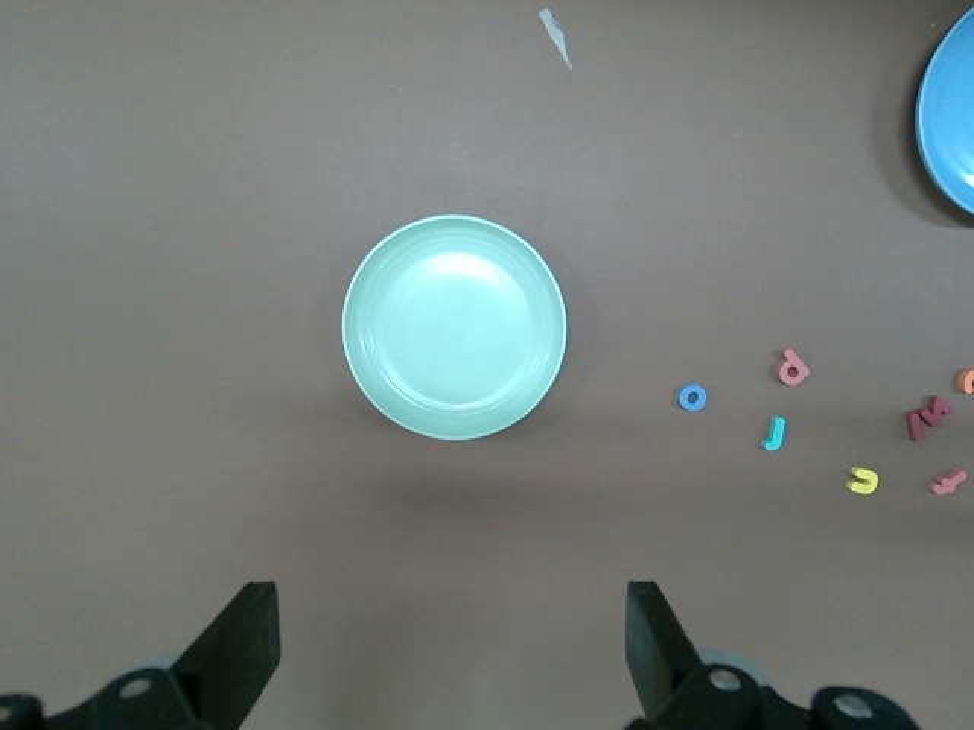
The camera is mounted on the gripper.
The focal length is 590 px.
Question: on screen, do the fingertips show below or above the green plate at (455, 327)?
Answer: In the shot, the fingertips are below the green plate at (455, 327).

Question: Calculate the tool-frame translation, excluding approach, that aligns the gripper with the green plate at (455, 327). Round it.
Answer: It's 2 cm to the left and 7 cm up.

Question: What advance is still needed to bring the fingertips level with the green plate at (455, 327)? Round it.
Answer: About 38 cm, forward only.

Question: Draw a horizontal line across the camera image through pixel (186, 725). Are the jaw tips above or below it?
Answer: The jaw tips appear above pixel (186, 725) in the camera image.

